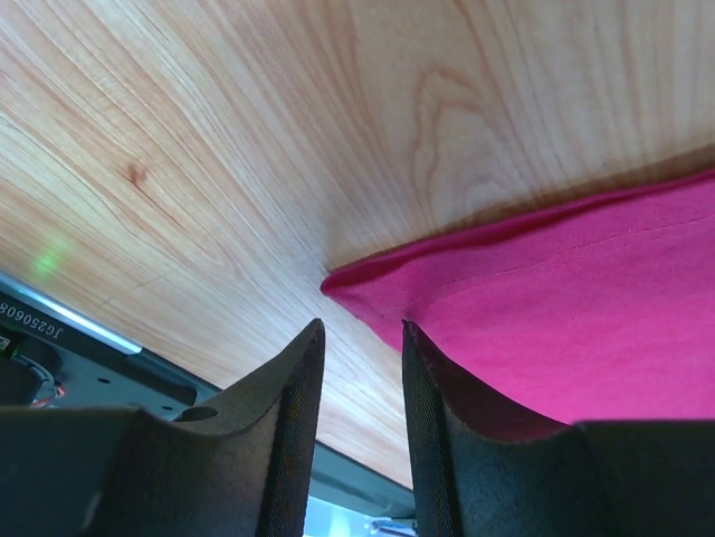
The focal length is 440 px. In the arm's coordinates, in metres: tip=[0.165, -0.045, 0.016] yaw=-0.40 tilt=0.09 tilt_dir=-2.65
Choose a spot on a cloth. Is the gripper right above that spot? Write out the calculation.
Cloth: at (577, 307)
Spot straight below the gripper: (363, 308)
Error right in the image ≈ 0.071 m
Error up in the image ≈ 0.009 m
Image right, in the arm's axes = (cos(yaw), sin(yaw)) = (cos(-0.40), sin(-0.40)) = (0.921, -0.389)
Image up, in the arm's axes = (-sin(yaw), cos(yaw)) = (0.389, 0.921)
Move = error right · image right + error up · image up = 0.071 · (0.921, -0.389) + 0.009 · (0.389, 0.921) = (0.069, -0.019) m
Target = tip + move = (0.165, -0.045) + (0.069, -0.019) = (0.234, -0.064) m
Length of the move = √(0.069² + (-0.019)²) = 0.072 m
Lined up (within 0.02 m)? 0.072 ≥ 0.02, so no
